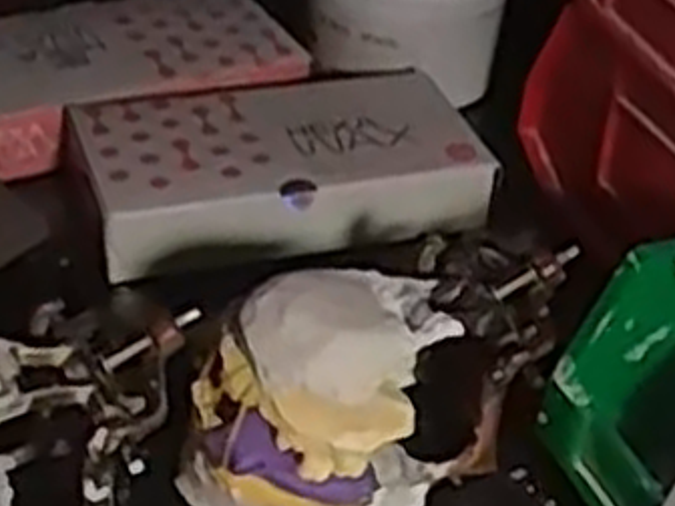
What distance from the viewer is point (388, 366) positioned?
1.364ft

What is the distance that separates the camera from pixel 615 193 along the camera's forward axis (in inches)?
21.43

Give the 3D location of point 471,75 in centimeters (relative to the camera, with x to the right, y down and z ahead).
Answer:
(6.0, -7.9, 64.0)

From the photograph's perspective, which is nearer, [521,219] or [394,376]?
[394,376]

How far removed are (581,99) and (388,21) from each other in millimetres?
96

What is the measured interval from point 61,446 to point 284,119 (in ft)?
0.566

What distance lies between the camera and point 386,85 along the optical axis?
594 mm

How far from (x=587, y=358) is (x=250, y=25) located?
25.9 centimetres

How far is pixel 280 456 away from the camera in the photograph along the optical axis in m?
0.411

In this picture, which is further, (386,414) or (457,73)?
(457,73)

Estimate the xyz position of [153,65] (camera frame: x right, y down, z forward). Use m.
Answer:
(-0.075, -0.076, 0.594)

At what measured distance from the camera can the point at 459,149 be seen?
0.552 metres

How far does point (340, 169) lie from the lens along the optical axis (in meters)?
0.541

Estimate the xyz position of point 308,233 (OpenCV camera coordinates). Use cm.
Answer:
(-1.1, -0.7, 53.6)

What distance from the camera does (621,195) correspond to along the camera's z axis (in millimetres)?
544

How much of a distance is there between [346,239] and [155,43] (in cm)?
12.8

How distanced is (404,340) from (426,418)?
0.252ft

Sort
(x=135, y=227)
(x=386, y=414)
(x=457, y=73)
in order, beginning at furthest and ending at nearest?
1. (x=457, y=73)
2. (x=135, y=227)
3. (x=386, y=414)

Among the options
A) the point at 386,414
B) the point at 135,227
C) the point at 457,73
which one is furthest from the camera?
the point at 457,73

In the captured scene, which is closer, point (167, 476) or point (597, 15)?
point (167, 476)

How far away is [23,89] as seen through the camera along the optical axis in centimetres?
60.5

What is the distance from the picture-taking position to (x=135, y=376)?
408mm

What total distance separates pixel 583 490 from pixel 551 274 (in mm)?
68
